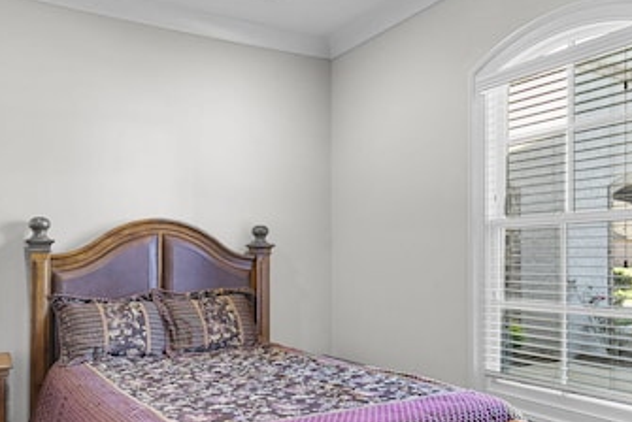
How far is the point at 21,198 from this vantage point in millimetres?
3248

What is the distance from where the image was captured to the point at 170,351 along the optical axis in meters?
3.14

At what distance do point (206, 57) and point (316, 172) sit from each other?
45.3 inches

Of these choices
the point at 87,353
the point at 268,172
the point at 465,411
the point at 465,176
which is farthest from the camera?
the point at 268,172

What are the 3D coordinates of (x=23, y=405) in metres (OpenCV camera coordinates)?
(-1.70, 1.13, 3.13)

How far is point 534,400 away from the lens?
9.73ft

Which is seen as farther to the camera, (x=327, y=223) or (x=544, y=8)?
(x=327, y=223)

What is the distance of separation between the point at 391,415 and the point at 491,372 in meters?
1.46

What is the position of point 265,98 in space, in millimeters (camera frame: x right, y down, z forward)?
(-384, -797, 4289)

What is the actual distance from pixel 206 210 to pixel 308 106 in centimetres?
117

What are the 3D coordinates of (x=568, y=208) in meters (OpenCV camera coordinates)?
(1.19, 0.00, 2.96)

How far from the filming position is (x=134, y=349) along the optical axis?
301cm

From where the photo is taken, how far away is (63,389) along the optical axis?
8.33 feet

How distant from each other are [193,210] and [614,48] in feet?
8.10

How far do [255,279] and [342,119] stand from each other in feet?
4.57

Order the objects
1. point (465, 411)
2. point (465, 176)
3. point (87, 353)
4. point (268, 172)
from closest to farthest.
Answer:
point (465, 411) < point (87, 353) < point (465, 176) < point (268, 172)

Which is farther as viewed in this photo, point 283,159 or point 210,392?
point 283,159

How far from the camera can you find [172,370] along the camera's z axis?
2.68 metres

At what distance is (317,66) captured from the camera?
4.58m

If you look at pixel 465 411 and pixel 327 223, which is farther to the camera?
pixel 327 223

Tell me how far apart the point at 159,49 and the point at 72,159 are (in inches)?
37.2

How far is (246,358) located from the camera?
3036 mm

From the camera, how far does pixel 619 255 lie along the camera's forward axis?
2720 mm
